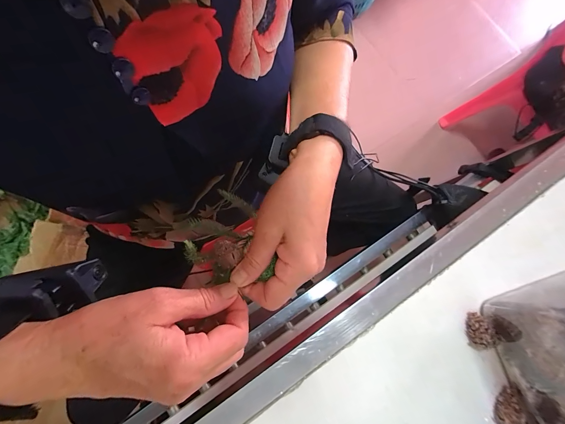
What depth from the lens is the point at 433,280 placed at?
299 millimetres

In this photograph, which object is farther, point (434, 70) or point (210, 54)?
point (434, 70)

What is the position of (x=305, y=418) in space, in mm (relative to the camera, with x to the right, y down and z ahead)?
(23, 206, 267)

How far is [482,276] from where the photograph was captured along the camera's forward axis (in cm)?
29.9

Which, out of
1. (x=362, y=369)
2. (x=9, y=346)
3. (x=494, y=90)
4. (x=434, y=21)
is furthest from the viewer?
(x=434, y=21)

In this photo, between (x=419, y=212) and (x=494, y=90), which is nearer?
(x=419, y=212)

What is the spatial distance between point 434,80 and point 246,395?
5.072 feet

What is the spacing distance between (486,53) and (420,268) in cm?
146.3

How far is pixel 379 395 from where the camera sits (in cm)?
27.4

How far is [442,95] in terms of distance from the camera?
124.1 centimetres

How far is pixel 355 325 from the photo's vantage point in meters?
0.285

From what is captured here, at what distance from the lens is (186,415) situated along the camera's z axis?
440mm

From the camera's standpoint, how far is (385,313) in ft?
0.950

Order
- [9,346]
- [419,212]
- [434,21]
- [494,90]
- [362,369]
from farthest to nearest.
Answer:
[434,21]
[494,90]
[419,212]
[362,369]
[9,346]

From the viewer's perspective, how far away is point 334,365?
277mm

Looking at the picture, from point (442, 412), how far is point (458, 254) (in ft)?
0.537

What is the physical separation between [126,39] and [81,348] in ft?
0.564

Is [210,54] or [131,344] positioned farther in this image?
[210,54]

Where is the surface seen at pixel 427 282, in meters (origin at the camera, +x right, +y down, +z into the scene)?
(0.161, 0.078, 0.297)

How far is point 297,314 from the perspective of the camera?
0.496 meters

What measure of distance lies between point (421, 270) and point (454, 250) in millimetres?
46

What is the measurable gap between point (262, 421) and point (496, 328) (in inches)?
10.08

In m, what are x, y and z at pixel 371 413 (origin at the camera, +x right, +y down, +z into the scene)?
(0.091, 0.204, 0.271)
